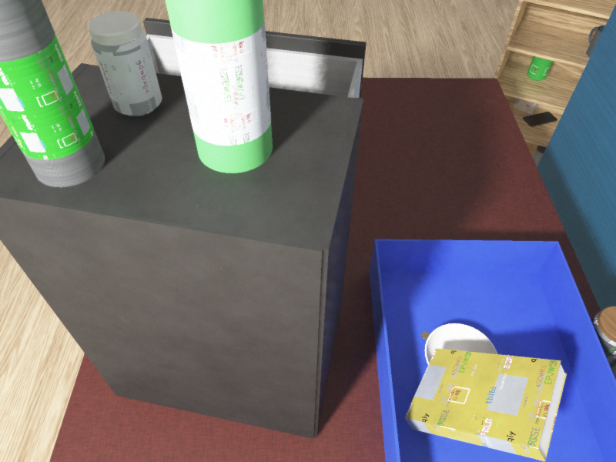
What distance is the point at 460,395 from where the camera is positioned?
852 millimetres

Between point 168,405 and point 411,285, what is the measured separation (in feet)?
1.910

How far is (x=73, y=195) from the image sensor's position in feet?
1.730

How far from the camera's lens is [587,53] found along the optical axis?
1.980 meters

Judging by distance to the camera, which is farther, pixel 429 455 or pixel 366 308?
pixel 366 308

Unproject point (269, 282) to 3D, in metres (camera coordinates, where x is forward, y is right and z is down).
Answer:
(0.542, -0.043, 0.058)

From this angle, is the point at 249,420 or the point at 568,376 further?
the point at 568,376

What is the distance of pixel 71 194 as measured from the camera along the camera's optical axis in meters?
0.529

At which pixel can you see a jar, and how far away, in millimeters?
[125, 62], 559 millimeters

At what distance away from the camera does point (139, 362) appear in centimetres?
80.1

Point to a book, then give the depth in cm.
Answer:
[490, 400], 81.3 cm

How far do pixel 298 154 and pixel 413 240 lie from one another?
0.559 meters

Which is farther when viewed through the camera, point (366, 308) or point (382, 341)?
point (366, 308)

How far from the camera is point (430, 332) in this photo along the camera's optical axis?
1.052 metres

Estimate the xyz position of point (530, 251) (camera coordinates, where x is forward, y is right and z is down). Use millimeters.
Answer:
(1087, 496, 45)

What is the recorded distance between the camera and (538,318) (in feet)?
3.529

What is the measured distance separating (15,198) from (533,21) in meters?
2.284

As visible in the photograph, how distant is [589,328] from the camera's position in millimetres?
935

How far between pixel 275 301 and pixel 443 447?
53.9 centimetres
